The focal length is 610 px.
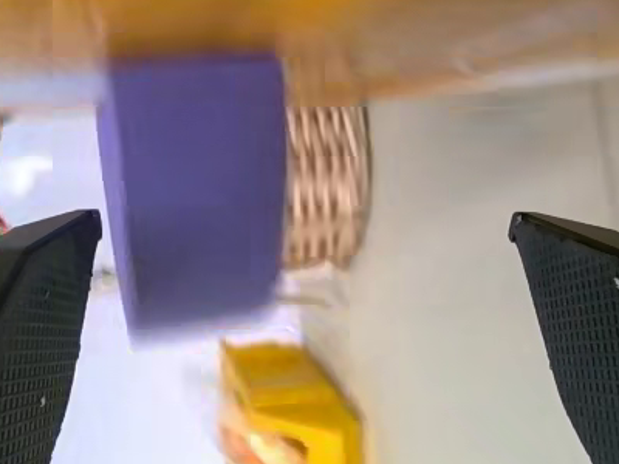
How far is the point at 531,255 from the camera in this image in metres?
0.105

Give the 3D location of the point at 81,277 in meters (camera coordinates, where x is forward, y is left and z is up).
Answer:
(0.093, 0.036, -0.007)

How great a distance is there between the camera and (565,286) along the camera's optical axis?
0.095m

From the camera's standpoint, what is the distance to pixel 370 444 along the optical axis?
1.433 feet

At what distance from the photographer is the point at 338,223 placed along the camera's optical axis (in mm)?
406

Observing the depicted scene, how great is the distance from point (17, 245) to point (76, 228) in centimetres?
1.6

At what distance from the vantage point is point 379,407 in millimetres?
413

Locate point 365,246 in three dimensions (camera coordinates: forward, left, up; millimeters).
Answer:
(411, -36, -9)

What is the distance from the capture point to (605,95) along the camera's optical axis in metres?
0.210

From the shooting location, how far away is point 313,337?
532 mm

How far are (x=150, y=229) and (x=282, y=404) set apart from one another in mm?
384

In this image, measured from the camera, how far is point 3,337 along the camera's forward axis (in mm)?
65

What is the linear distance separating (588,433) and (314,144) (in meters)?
0.296

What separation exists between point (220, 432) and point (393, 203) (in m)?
0.253

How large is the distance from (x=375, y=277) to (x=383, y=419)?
0.094 metres

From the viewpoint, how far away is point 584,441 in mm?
92

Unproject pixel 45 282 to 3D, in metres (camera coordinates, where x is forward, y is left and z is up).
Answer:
(0.078, 0.035, -0.007)
